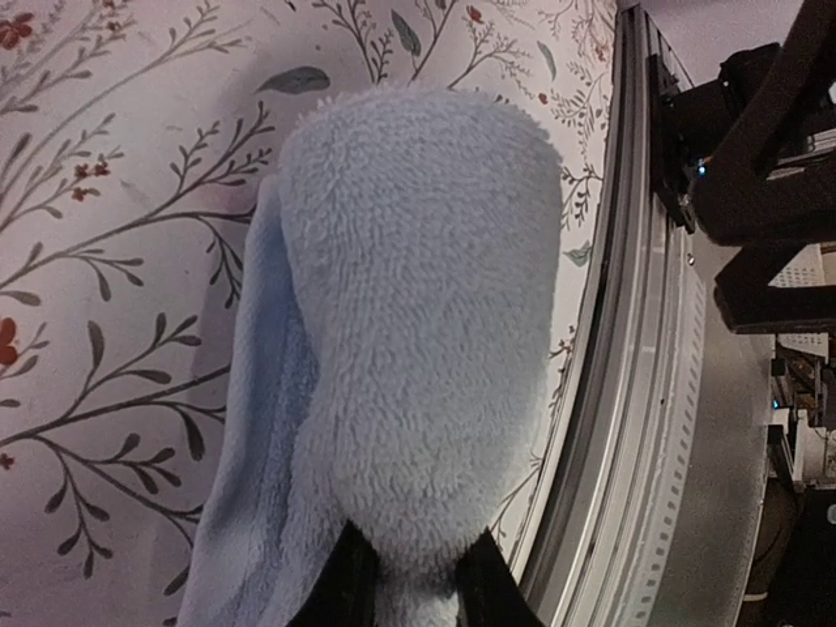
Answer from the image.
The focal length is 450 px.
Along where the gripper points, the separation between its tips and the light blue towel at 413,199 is 0.5in.
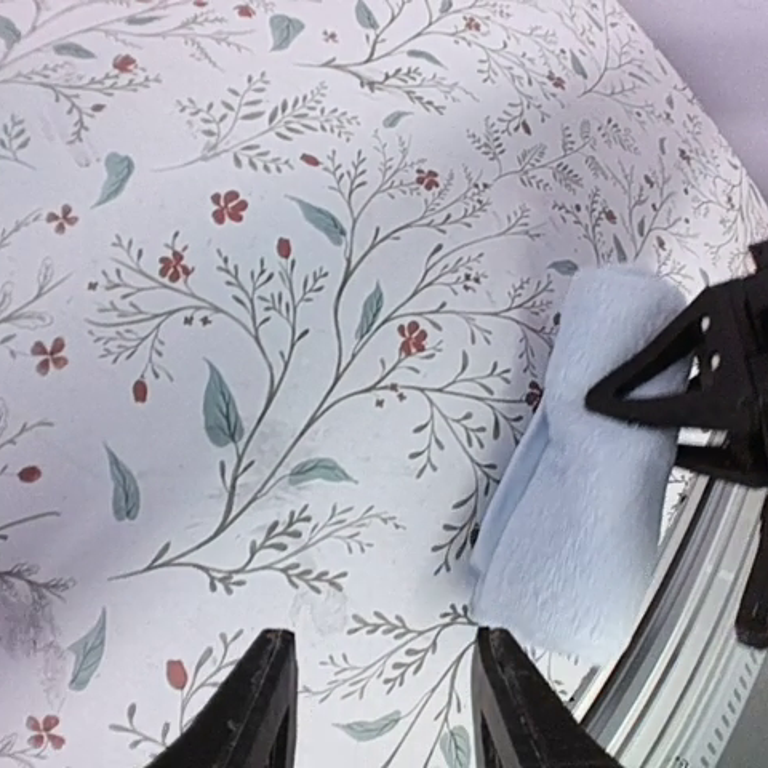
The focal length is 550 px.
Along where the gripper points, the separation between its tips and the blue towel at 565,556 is 3.1in.
